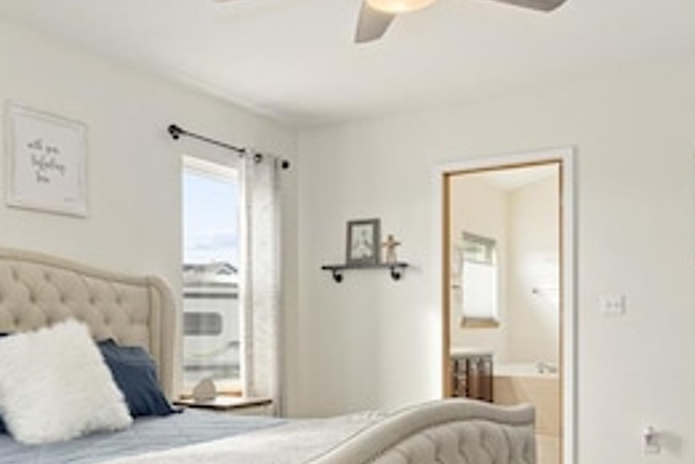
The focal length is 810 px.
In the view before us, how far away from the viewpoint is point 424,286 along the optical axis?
537 cm

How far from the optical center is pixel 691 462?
14.5 feet

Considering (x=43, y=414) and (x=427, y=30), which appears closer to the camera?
(x=43, y=414)

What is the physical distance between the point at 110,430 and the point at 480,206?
202 inches

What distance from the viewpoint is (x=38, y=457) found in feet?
7.79

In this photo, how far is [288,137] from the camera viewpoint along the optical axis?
227 inches

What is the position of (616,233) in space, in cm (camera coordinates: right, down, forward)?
(148, 3, 477)

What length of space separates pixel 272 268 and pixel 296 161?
91 cm

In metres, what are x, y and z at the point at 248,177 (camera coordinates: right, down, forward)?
(-0.66, -0.34, 5.24)

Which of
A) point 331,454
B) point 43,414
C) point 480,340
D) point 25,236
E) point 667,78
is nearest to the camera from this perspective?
point 331,454

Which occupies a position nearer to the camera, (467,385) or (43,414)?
(43,414)

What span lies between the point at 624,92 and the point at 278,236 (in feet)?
7.29

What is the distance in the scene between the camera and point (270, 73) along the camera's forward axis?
4633mm

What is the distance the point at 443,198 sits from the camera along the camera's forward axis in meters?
5.34

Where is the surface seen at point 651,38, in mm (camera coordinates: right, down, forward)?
(1455, -915, 4283)

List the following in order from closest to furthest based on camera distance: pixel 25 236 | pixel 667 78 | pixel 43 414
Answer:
pixel 43 414, pixel 25 236, pixel 667 78

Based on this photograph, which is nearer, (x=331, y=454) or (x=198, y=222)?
(x=331, y=454)

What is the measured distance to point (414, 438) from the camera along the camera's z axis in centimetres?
220

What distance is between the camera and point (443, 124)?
5.35 m

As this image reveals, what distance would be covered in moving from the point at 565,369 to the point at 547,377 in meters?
1.16

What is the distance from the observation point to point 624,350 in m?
4.67

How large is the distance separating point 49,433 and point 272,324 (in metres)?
2.63

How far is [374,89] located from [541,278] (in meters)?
3.56
